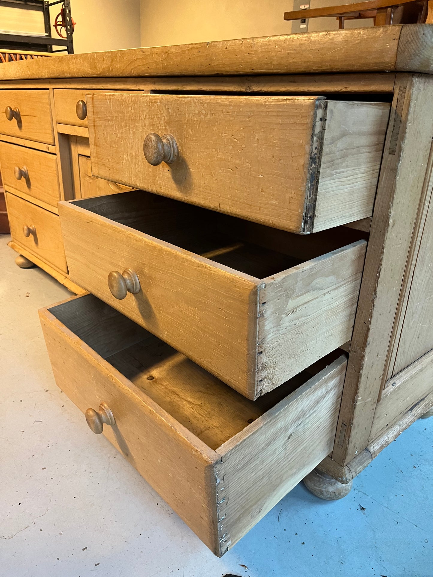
Query: From the camera's point of view, is the turned wooden foot seen at (325, 486) or the spot at pixel (22, 360) farther away?
Result: The spot at pixel (22, 360).
Query: For my depth test, please say which of the spot at pixel (30, 411) and the spot at pixel (344, 367) is the farther object.
Result: The spot at pixel (30, 411).
Query: Can you tell how far the spot at pixel (428, 452) is from the camera?
Result: 1.34 metres.
